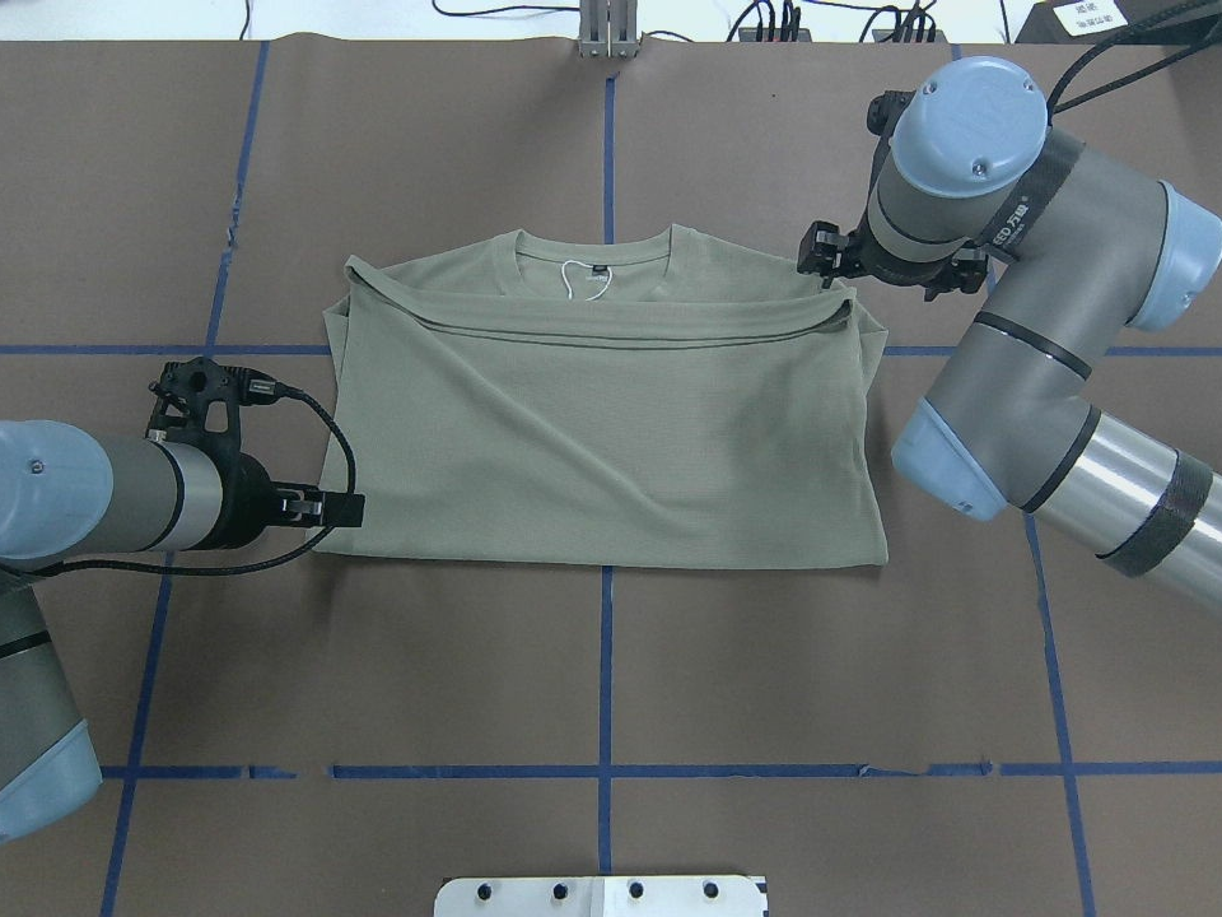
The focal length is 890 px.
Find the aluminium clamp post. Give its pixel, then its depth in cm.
(607, 27), 99.0 cm
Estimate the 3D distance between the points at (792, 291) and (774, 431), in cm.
16.7
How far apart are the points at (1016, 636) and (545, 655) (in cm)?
42.3
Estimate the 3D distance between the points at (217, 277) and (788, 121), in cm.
64.3
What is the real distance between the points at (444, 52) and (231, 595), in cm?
64.9
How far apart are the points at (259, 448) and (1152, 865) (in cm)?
87.1
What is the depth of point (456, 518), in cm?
82.7
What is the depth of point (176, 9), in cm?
120.1
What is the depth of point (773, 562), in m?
0.82
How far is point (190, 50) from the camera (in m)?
1.03
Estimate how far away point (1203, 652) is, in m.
0.80
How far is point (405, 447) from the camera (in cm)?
84.5
